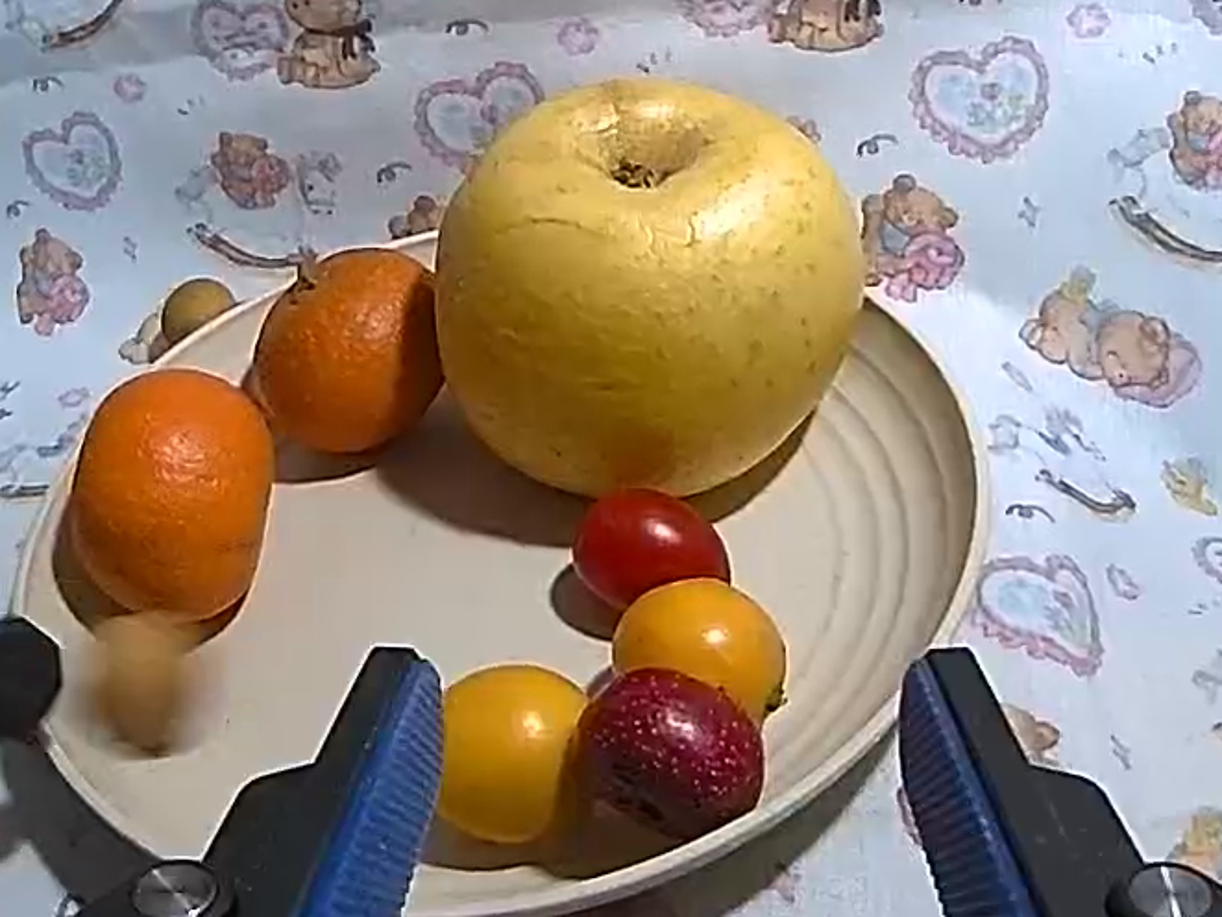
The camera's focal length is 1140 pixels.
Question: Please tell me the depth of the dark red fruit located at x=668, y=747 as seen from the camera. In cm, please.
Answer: 15.0 cm

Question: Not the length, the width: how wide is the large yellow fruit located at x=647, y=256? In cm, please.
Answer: 8.1 cm

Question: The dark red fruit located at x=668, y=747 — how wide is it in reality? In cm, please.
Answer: 2.7 cm

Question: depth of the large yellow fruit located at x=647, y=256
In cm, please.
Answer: 19.8 cm

